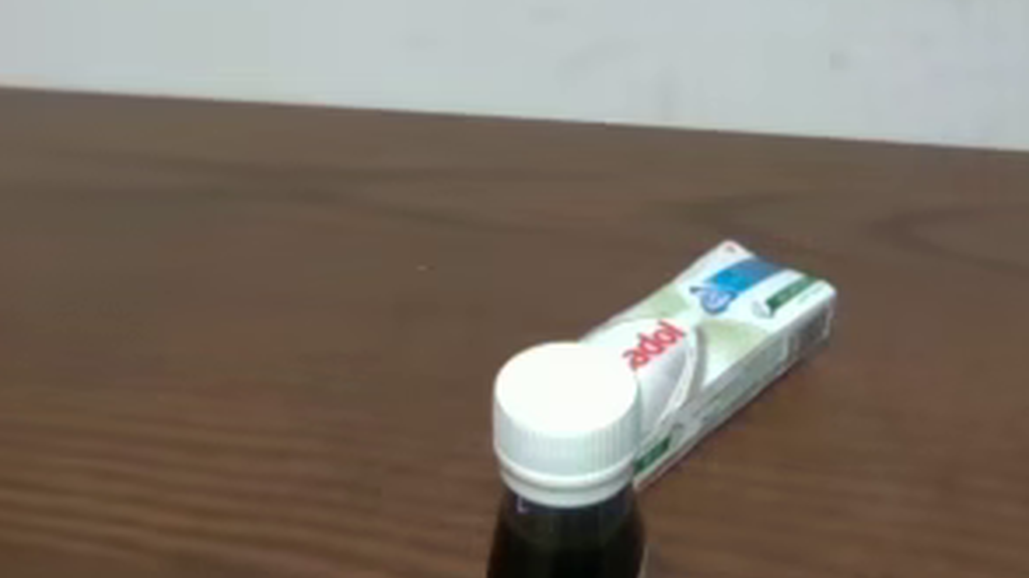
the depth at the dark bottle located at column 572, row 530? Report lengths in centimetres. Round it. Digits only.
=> 23
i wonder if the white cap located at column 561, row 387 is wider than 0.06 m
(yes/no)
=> no
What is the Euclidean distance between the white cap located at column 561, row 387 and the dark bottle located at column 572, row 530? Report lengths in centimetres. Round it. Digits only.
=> 3
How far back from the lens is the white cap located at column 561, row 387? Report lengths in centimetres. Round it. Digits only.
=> 23
